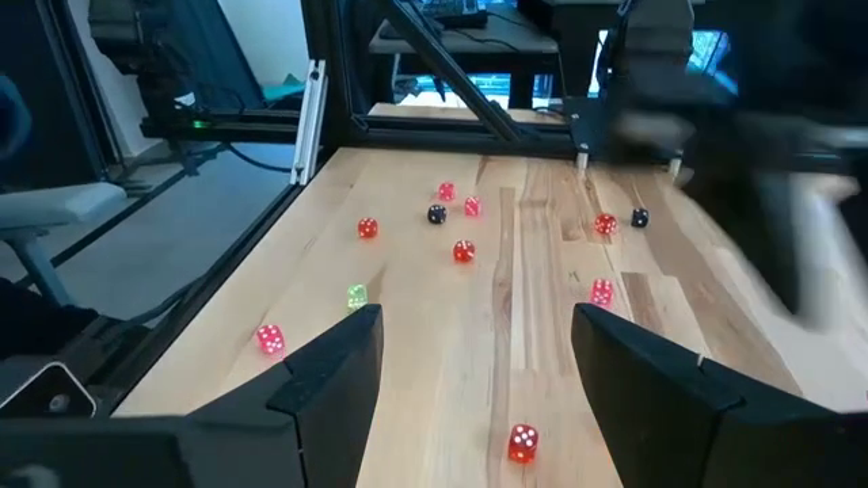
Operator: When the gripper slides sideways to push the green die at x=357, y=293, which side of the gripper trails, left or right, from the camera's view?
Robot: right
Operator: If this photo were flipped upside down, would the green die at x=357, y=293 appear below the pink die at x=471, y=204?
Robot: no
Operator: Scanning the photo from top to bottom, do you reach the green die at x=357, y=293 after the pink die at x=471, y=204?
Robot: yes
